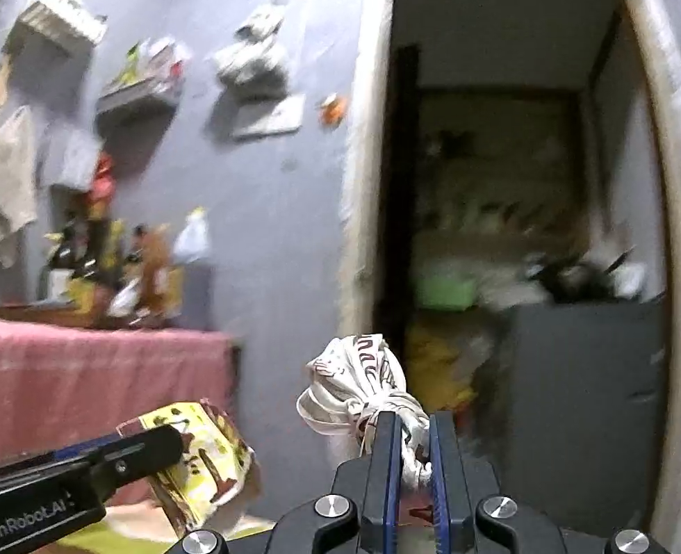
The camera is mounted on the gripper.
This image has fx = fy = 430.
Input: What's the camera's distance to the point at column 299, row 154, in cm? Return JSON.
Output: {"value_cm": 91}
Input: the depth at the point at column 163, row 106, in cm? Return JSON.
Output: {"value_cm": 102}
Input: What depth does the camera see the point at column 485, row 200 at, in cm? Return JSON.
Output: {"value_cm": 204}
